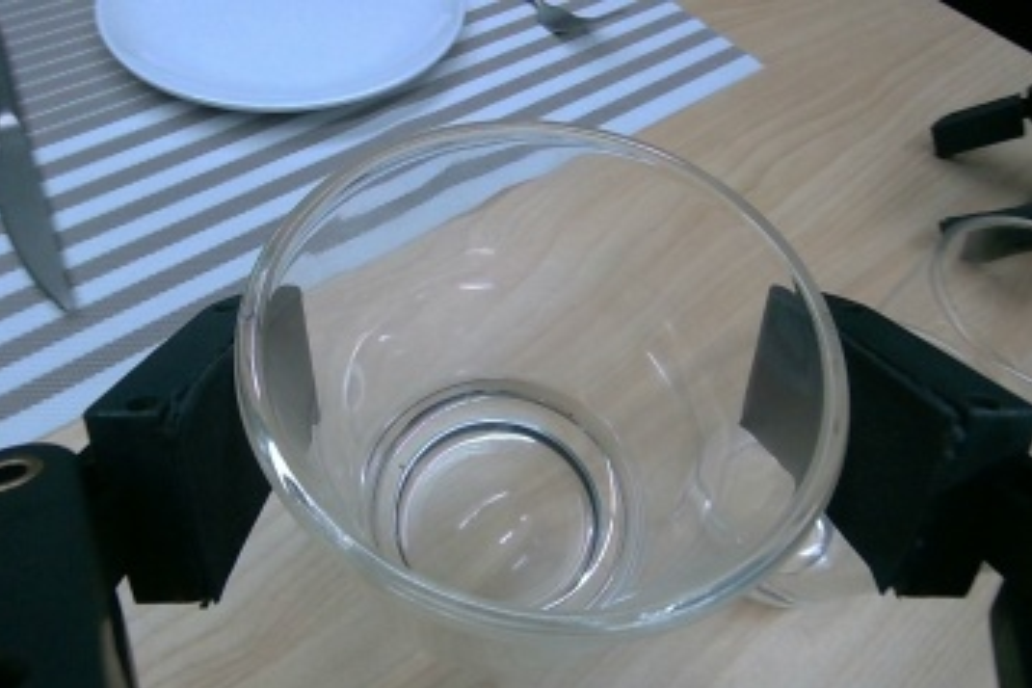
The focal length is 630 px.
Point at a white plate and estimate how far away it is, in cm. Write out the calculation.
Position in the image: (241, 53)
Endpoints: (117, 56), (440, 56)
Apparent size = 440 - 117 = 323 px
Real size ≈ 16.5 cm
Distance = focal length * real size / apparent size = 630 * 16.5 / 323 = 32.2 cm
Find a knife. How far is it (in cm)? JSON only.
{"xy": [15, 186], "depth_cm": 28.5}
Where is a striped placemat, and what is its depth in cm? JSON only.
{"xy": [177, 180], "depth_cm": 29.9}
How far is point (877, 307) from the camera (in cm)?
29.9
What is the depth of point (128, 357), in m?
0.25
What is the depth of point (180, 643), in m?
0.20
